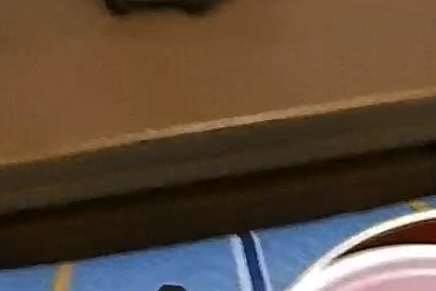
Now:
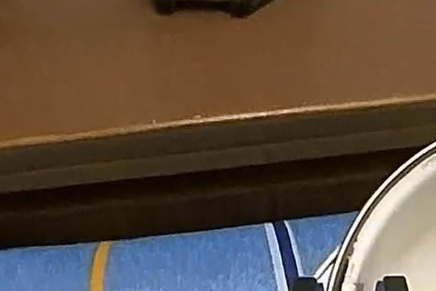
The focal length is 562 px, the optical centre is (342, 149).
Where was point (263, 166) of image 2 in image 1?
[227, 177]
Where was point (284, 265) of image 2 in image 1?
[252, 282]
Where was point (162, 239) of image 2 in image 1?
[124, 259]
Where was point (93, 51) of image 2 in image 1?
[43, 61]
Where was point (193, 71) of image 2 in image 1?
[146, 78]
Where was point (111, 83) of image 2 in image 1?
[61, 96]
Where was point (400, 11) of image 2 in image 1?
[368, 0]
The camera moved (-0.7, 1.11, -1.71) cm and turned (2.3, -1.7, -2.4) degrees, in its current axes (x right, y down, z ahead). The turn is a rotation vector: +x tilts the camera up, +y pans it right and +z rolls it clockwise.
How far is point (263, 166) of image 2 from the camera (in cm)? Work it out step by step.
Same point in image 1: (227, 177)
Lens distortion: small
Without the rotation = (227, 177) rotated by (-2.3, 1.7, 2.4) degrees = (242, 195)
Shift in y = 195 - 166 = 29 px
Pixels from centre = 195 - 149 = 46 px
Depth = (focal length * move down - pixels from centre * move ahead) / shift = (562 * 1.11 - 46 * (-1.71)) / 29 = (623.82 - (-78.66)) / 29 = 702.48 / 29 = 24.2 cm
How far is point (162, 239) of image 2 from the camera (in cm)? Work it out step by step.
Same point in image 1: (124, 259)
Lens distortion: too large to triangulate
Depth: about 23.6 cm
